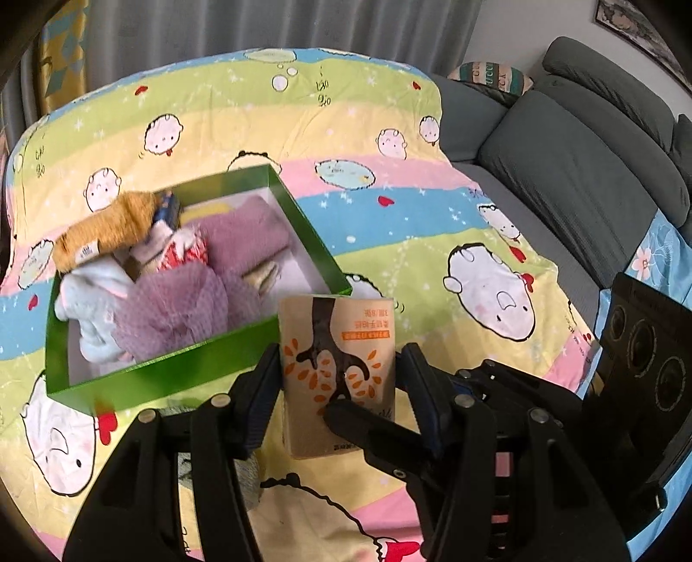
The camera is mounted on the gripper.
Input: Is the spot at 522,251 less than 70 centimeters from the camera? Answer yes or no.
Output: Yes
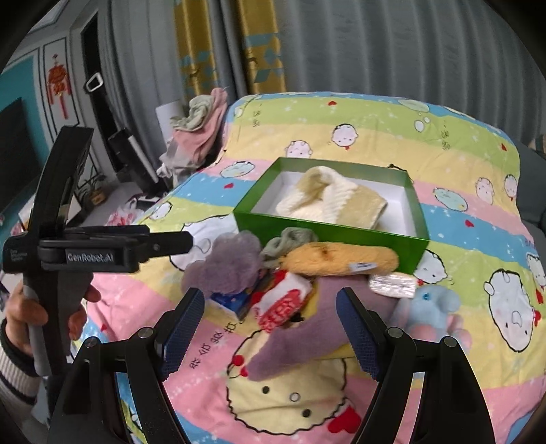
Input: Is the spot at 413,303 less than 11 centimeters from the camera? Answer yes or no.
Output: No
